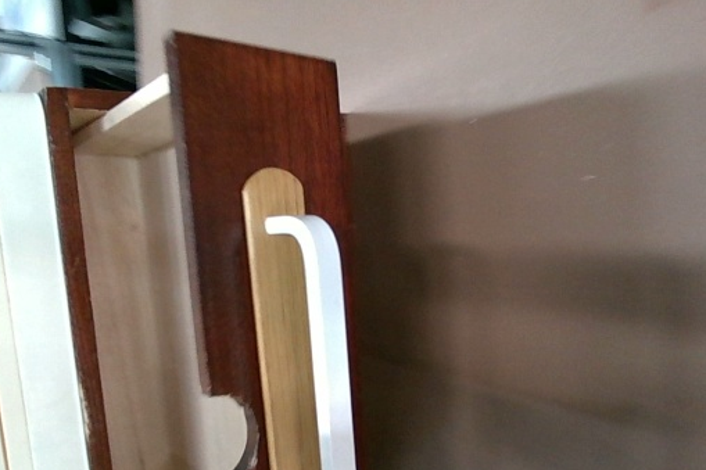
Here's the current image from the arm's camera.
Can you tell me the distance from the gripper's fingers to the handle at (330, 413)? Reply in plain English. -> Right now, the handle at (330, 413) is 0.052 m from the gripper tips.
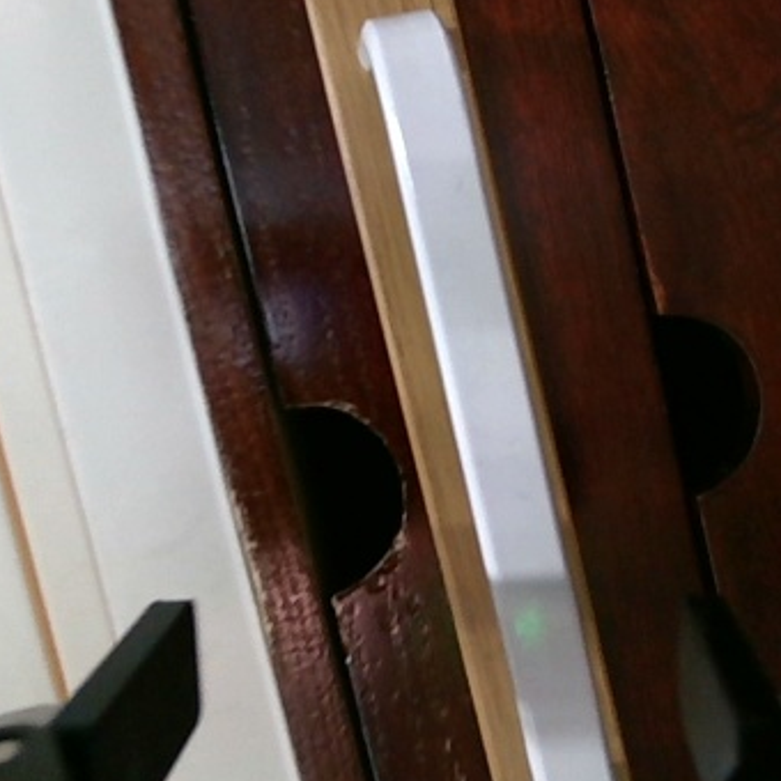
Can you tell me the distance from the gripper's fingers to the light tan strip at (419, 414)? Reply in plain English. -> Right now, the light tan strip at (419, 414) is 0.032 m from the gripper tips.
